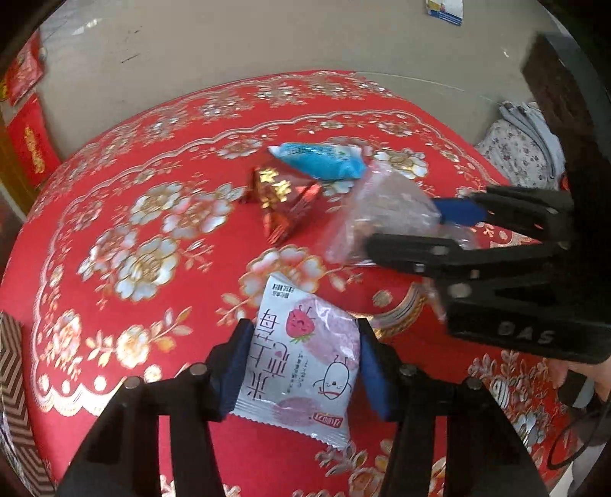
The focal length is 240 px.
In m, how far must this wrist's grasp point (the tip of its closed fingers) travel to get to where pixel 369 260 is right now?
0.06

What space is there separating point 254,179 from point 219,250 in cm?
5.5

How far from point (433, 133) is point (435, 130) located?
0.79 inches

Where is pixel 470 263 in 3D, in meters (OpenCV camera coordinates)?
(0.064, 0.000, 0.073)

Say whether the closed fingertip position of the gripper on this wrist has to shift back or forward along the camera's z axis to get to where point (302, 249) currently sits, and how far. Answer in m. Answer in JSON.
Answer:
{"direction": "forward", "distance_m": 0.026}

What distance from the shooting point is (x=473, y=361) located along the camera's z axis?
0.11 m

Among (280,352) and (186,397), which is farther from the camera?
(280,352)

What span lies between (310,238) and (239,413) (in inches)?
4.65

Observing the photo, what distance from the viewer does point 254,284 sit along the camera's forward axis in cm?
14.3

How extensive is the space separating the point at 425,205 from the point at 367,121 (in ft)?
0.68

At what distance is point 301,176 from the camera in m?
0.14

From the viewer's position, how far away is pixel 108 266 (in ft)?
0.49

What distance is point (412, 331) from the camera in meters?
0.12

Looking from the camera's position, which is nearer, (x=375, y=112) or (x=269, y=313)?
(x=269, y=313)

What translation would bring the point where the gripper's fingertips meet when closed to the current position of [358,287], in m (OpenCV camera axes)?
(0.035, -0.020, 0.011)

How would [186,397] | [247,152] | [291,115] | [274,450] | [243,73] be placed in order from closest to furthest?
[186,397]
[274,450]
[247,152]
[291,115]
[243,73]

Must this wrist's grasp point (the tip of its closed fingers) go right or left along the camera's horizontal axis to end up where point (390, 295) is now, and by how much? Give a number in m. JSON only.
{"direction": "right", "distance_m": 0.055}

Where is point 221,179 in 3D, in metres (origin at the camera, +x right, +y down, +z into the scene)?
(-0.075, -0.078, 0.200)

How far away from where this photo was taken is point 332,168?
0.18 m

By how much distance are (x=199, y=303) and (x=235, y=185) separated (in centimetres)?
11.1

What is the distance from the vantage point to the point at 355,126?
255 millimetres

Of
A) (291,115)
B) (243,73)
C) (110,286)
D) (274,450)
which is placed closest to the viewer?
(274,450)

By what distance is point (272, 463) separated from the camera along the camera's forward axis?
0.287 feet

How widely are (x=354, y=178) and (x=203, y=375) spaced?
0.19 metres

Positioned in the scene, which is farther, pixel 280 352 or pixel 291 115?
pixel 291 115

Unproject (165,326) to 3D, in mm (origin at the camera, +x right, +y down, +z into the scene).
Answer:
(-87, 40, 127)

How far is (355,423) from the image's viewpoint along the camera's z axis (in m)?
0.10
